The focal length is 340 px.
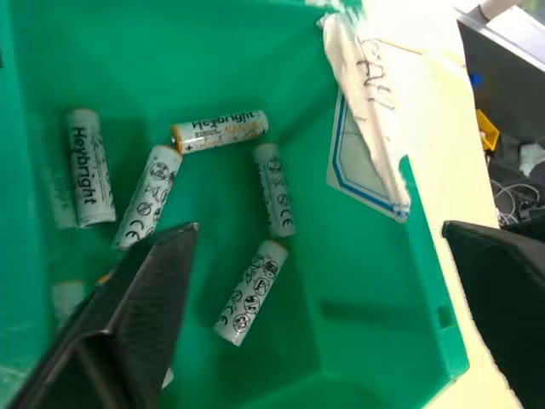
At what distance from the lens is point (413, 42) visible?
1.171ft

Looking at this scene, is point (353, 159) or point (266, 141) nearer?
point (353, 159)

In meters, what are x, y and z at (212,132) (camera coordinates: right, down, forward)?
(-0.032, -0.040, 0.189)

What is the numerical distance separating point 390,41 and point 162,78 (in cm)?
26.8

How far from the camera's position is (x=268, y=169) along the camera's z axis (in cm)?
20.7

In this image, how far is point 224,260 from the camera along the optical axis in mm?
191

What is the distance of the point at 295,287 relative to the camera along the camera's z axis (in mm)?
207

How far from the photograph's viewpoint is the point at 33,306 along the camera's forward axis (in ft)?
0.246

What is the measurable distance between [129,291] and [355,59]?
131 millimetres

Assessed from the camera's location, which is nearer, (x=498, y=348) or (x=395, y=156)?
(x=498, y=348)

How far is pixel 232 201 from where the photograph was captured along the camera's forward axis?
201 millimetres

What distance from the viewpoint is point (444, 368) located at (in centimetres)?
13.0

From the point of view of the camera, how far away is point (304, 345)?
0.200 metres

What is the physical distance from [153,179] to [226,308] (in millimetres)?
78

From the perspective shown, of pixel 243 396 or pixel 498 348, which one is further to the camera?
pixel 243 396

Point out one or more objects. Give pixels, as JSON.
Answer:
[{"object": "green bin", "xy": [375, 281]}]

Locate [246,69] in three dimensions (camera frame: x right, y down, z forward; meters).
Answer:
(-0.011, -0.067, 0.166)

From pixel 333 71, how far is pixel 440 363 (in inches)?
5.08
